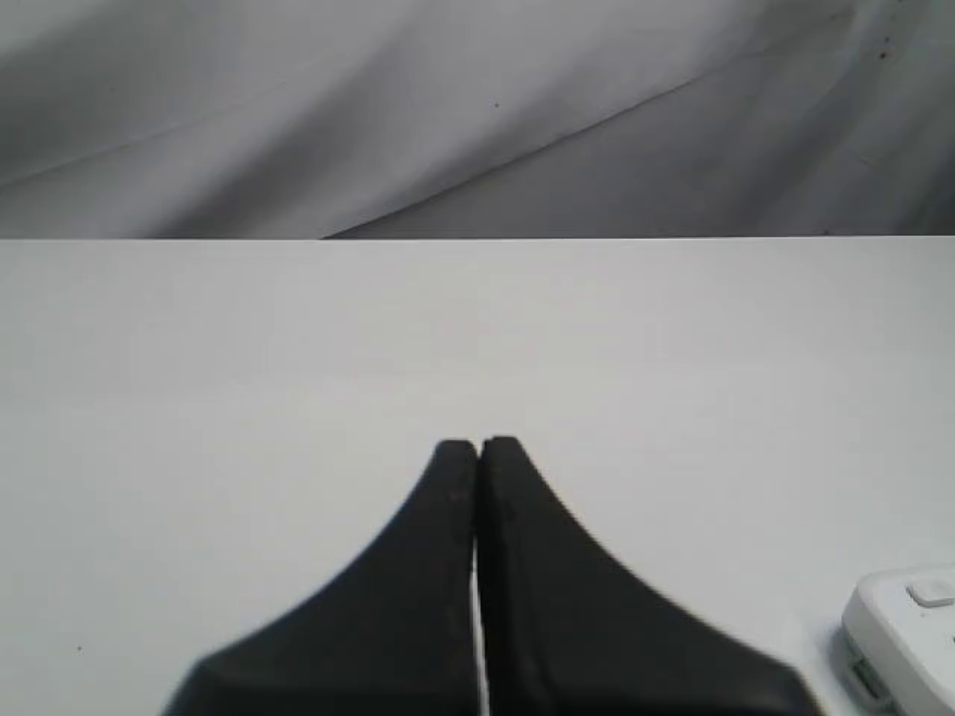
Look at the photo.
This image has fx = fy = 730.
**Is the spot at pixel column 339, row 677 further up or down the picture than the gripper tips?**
Down

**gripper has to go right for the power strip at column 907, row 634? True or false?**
True

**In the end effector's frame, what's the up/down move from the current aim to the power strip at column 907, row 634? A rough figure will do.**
Down by 0.14 m

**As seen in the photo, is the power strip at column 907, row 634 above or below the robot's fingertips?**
Below

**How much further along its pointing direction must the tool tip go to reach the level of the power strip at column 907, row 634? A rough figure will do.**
0.12 m

